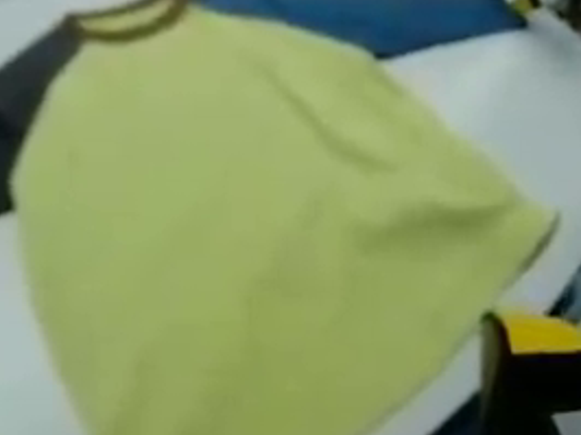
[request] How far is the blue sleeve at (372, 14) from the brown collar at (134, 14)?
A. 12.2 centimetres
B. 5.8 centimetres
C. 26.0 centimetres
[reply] C
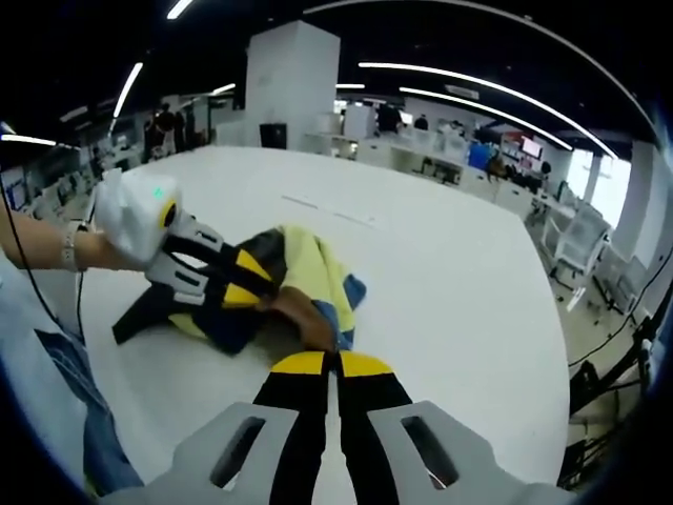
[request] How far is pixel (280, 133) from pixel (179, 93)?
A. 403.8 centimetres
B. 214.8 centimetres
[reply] A
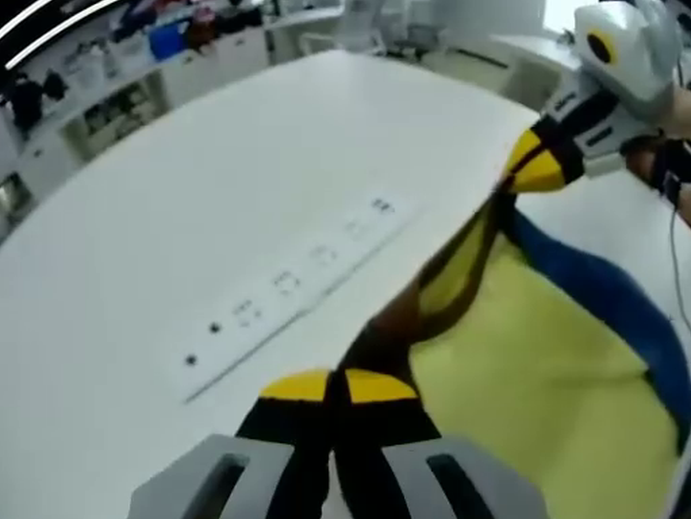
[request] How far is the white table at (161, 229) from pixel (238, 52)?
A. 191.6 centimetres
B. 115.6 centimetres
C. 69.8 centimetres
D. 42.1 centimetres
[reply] A
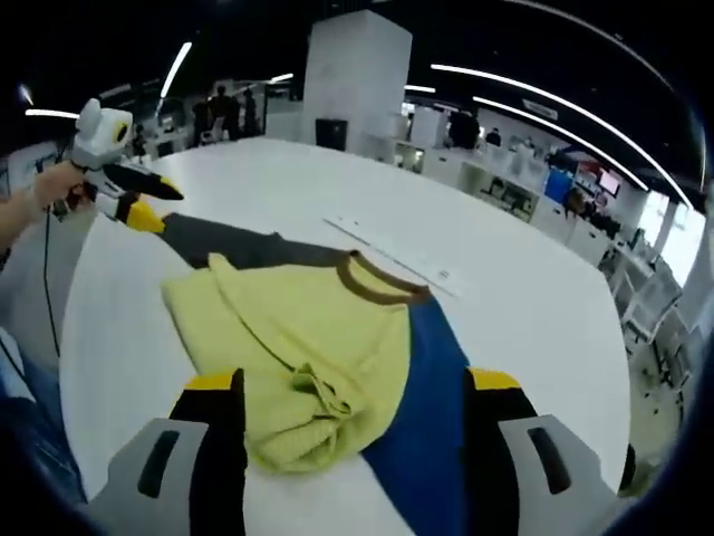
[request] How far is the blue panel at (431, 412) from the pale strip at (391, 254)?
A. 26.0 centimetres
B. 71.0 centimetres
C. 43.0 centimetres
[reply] A
